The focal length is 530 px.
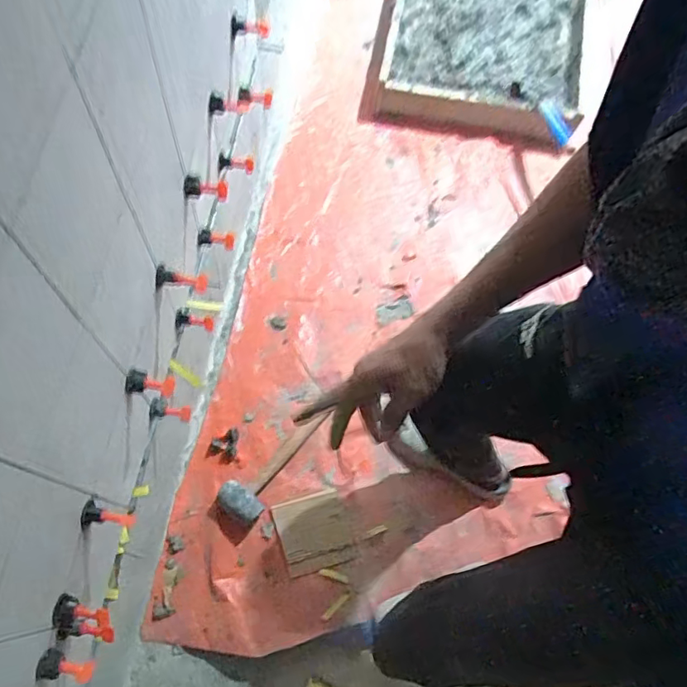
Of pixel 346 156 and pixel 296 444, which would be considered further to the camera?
pixel 346 156

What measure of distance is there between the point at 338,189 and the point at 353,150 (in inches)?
5.43

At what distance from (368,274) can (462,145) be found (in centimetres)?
47.0

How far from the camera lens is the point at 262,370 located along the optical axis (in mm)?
1219

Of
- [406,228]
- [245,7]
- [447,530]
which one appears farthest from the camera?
[406,228]

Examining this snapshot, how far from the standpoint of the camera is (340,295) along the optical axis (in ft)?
4.304

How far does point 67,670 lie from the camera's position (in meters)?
0.495

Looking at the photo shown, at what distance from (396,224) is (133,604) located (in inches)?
43.29

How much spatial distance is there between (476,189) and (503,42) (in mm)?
456

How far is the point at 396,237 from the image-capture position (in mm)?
1414

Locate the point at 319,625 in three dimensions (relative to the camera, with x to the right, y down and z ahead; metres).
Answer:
(-0.050, 0.568, 0.990)

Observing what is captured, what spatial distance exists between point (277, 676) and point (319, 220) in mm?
1076

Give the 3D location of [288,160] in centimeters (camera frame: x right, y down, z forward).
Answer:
(-15.8, -47.6, 147.5)

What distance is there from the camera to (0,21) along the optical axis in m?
0.373

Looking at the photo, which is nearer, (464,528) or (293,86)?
(464,528)

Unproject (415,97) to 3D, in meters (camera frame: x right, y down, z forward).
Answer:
(0.172, -0.629, 1.522)

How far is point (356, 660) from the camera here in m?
1.018

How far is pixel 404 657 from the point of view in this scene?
63.6cm

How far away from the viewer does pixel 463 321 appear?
495 mm

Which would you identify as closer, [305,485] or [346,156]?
[305,485]

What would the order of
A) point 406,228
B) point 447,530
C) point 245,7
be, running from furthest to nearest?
point 406,228, point 447,530, point 245,7

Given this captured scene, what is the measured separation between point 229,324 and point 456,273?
57.0 centimetres

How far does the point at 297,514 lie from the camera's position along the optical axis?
3.550ft
